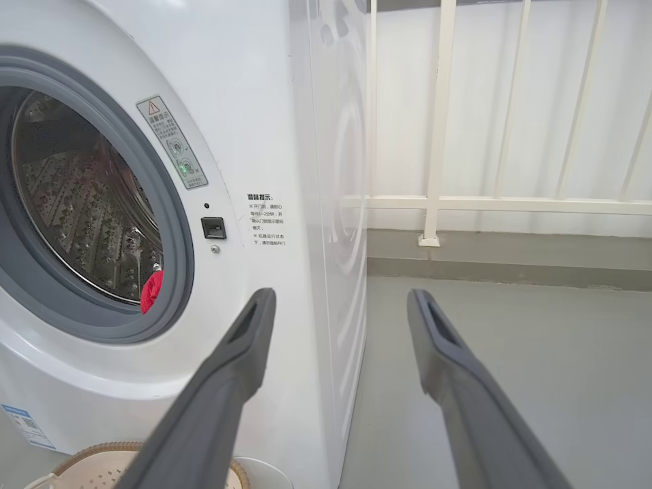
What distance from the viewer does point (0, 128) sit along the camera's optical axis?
0.37 m

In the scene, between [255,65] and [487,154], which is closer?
[255,65]

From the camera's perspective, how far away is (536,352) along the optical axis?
72.7cm

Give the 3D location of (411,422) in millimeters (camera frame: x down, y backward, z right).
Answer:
(327, -601, 156)

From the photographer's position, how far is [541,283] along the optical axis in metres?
0.94

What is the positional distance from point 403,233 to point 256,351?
1.11 meters

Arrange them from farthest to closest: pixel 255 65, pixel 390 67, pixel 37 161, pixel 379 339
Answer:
1. pixel 390 67
2. pixel 379 339
3. pixel 37 161
4. pixel 255 65

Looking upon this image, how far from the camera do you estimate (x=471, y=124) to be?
972mm

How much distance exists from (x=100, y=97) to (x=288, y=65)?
176 millimetres

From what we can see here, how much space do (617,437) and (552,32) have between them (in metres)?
0.93

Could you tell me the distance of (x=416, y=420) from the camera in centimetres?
60.6

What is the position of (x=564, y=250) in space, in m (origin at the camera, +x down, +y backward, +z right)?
(0.020, -0.988, 0.724)

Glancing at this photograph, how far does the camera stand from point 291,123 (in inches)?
9.37

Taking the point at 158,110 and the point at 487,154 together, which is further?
the point at 487,154

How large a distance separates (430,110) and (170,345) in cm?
91.9

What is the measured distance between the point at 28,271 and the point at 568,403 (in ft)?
3.01

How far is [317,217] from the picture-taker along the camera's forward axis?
11.86 inches

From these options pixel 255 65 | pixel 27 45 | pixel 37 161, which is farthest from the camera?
pixel 37 161

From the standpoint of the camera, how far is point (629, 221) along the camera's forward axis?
99.8cm

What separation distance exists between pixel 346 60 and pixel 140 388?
0.48 metres

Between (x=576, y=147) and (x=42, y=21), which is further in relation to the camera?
(x=576, y=147)

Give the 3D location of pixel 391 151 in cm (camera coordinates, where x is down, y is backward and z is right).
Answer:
(-29.4, -104.8, 20.6)

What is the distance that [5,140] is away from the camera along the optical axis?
0.39 meters
